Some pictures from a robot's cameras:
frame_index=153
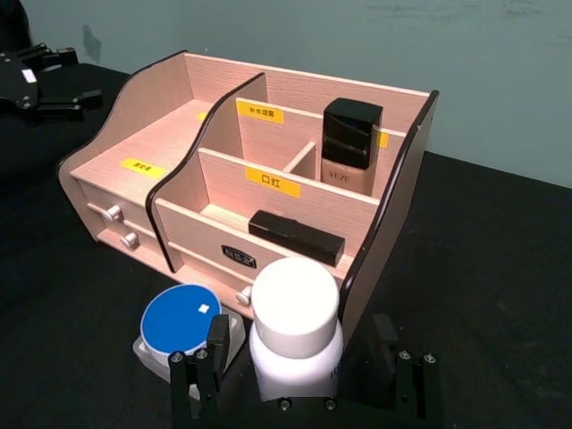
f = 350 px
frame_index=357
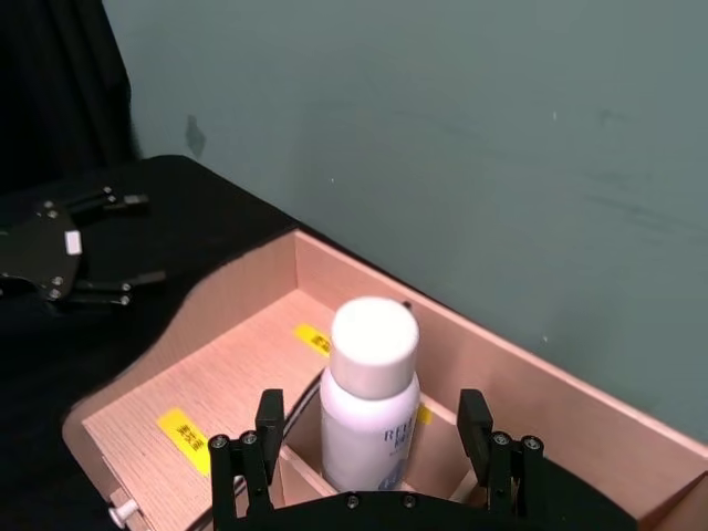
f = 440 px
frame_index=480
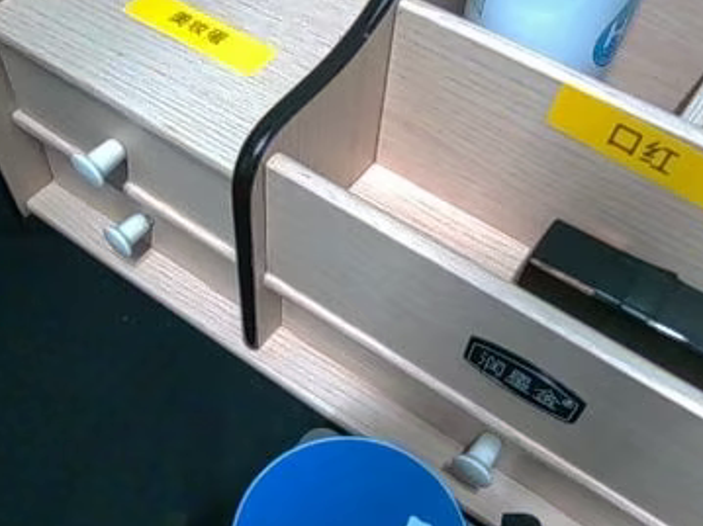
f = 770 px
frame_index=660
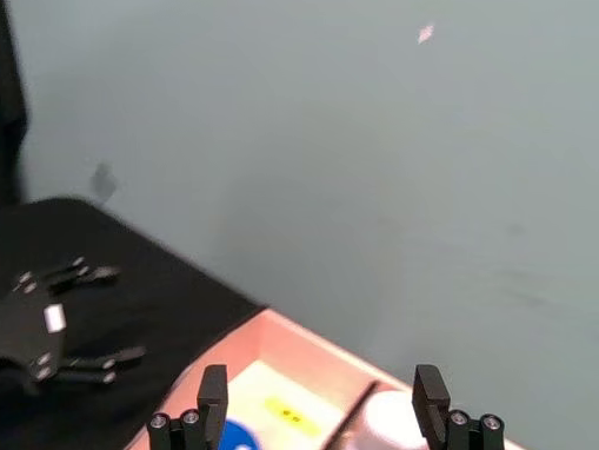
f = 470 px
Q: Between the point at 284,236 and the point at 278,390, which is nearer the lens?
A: point at 278,390
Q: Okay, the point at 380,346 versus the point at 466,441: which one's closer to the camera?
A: point at 466,441
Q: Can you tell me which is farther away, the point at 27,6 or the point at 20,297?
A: point at 27,6
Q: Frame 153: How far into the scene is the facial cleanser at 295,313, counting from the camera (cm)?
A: 13.5
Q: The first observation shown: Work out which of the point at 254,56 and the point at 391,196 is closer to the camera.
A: point at 391,196
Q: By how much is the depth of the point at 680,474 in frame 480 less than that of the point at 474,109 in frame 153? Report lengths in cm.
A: 24.6
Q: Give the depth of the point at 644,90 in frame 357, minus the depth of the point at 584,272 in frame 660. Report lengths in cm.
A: -11.1
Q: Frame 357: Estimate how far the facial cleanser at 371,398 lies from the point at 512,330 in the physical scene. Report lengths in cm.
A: 30.4
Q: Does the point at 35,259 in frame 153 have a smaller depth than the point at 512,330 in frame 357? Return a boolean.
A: true
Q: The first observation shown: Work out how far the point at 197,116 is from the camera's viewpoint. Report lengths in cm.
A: 38.8
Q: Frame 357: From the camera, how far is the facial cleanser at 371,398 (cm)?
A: 17.1
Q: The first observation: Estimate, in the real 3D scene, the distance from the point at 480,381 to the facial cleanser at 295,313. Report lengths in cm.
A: 19.2
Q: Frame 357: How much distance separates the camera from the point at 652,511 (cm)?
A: 21.3
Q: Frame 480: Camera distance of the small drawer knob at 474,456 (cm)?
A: 21.5
